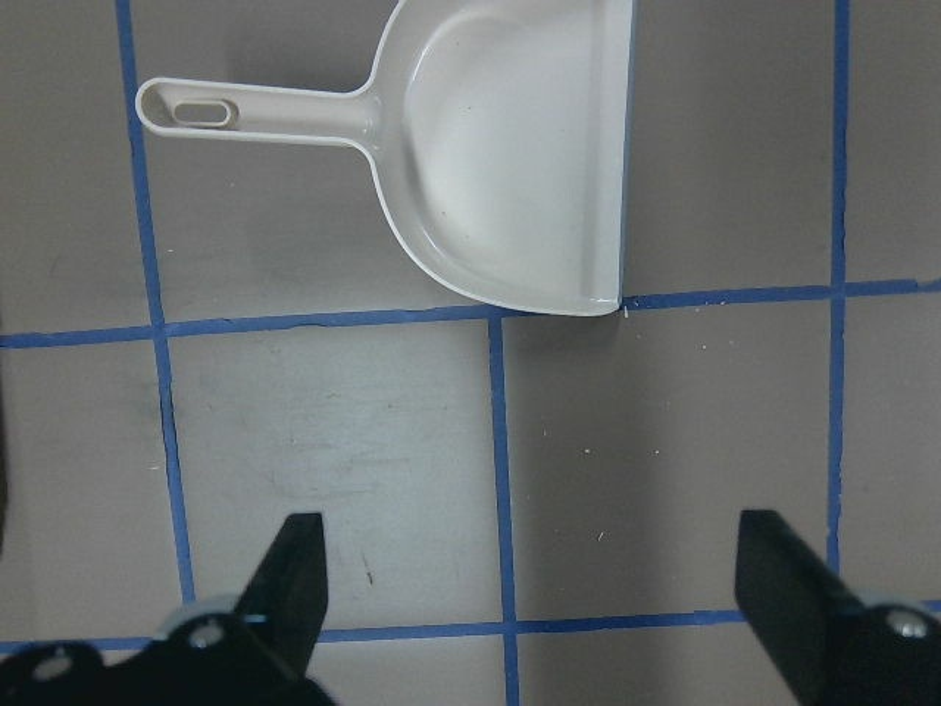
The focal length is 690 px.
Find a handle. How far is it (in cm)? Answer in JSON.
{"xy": [174, 106], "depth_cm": 38.8}
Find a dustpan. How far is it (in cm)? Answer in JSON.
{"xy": [488, 113], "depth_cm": 46.5}
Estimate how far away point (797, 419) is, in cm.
49.1
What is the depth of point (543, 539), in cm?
50.6
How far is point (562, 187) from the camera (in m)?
0.470
